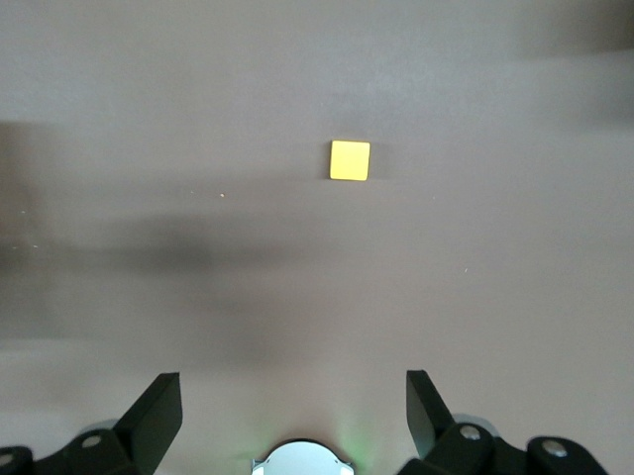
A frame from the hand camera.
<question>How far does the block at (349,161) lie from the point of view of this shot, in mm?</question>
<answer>Close to 508mm.</answer>
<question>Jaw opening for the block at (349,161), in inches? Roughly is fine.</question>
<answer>My estimate is 2in.</answer>
